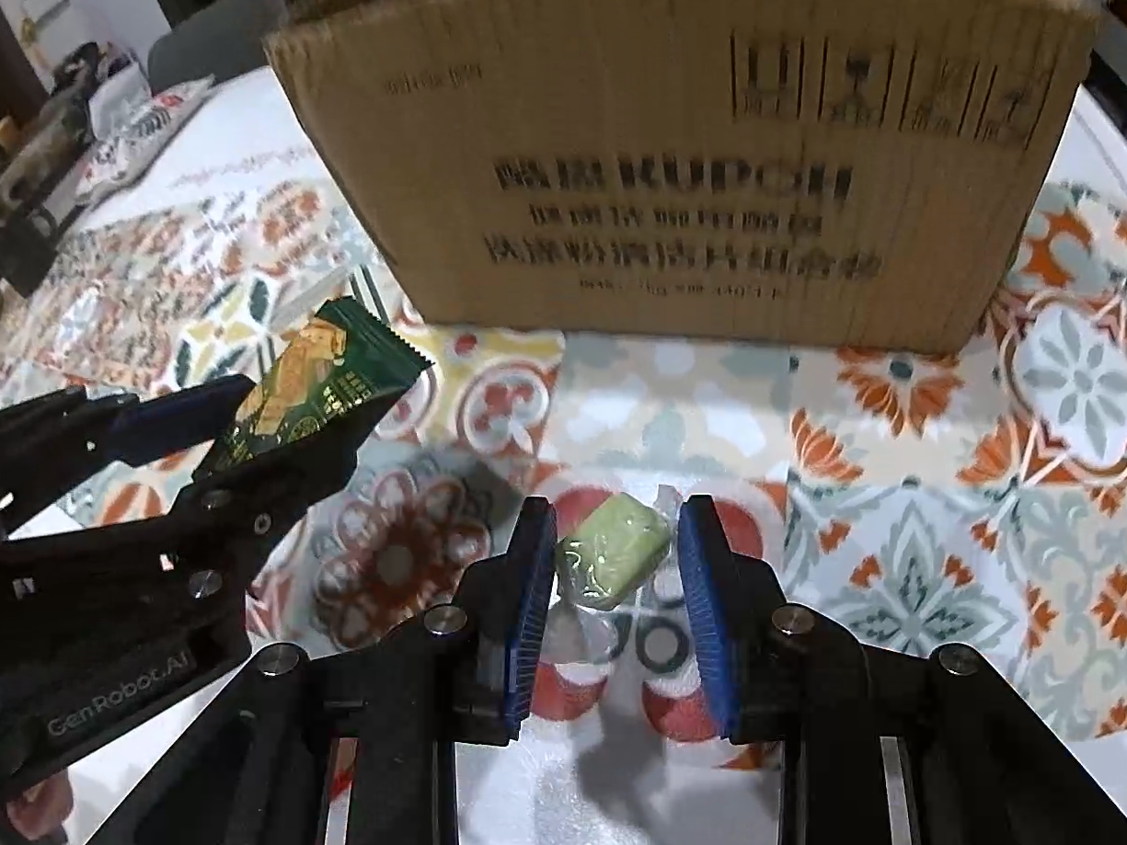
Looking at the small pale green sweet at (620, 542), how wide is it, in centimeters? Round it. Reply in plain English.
roughly 2 centimetres
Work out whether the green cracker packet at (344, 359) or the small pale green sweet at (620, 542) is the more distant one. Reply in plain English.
Farther: the green cracker packet
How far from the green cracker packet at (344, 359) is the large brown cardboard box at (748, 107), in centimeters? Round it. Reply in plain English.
Somewhere around 12 centimetres.
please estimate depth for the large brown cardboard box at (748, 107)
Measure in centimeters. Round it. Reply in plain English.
It's roughly 13 centimetres from the lens.
